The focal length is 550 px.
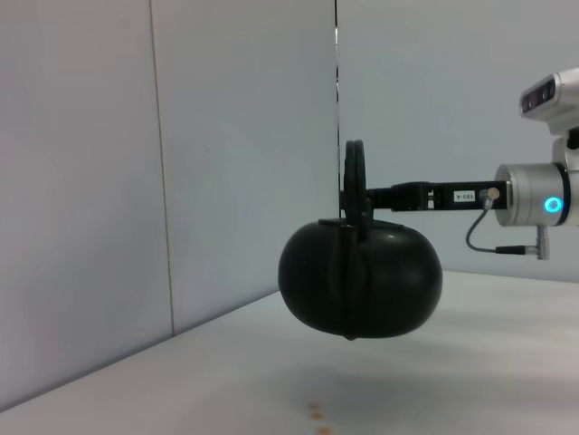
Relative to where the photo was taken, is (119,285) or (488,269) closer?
(119,285)

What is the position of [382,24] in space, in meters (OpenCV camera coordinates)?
(0.157, -0.310, 0.884)

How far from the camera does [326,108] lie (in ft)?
2.98

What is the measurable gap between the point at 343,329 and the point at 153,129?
0.34m

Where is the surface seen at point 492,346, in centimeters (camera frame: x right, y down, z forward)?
(21.2, 12.9, 56.4)

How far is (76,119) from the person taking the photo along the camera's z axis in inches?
20.84

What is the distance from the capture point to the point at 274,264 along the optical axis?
2.659 feet

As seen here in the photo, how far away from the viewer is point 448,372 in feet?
1.66

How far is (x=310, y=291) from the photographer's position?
0.40m

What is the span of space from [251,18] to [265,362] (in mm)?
450

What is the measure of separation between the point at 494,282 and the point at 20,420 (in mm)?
636

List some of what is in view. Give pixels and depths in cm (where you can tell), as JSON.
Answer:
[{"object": "handle", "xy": [353, 177]}, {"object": "teapot", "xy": [362, 284], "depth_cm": 37.6}]

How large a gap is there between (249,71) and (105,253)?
1.047 feet

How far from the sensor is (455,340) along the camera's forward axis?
584mm

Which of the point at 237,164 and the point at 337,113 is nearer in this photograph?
the point at 237,164

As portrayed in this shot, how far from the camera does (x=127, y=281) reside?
1.936ft

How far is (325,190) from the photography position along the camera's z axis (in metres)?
0.92
